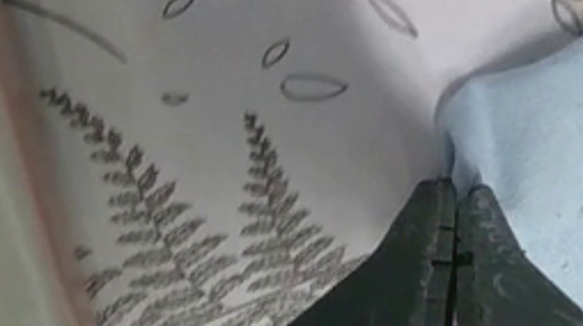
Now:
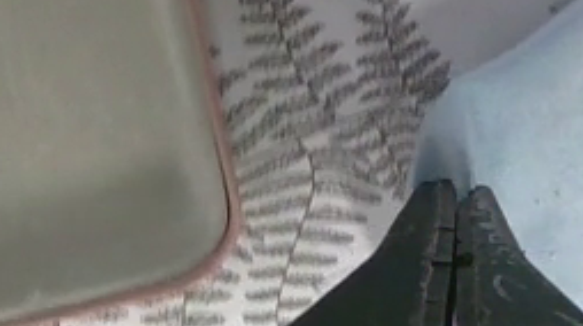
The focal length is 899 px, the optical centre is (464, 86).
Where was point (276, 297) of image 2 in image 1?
out of view
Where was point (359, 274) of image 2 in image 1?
on the gripper
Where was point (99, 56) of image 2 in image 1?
out of view
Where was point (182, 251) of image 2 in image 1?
out of view
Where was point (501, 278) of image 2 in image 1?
on the gripper
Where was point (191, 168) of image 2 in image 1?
out of view
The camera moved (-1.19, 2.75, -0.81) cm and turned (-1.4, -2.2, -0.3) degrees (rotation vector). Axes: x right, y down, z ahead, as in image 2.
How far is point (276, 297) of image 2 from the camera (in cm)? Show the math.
Match in image 1: out of view, so can't triangulate
Depth ≈ 17.2 cm
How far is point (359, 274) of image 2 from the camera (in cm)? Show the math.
Match in image 1: it moves with the camera, so can't triangulate
Depth ≈ 10.2 cm
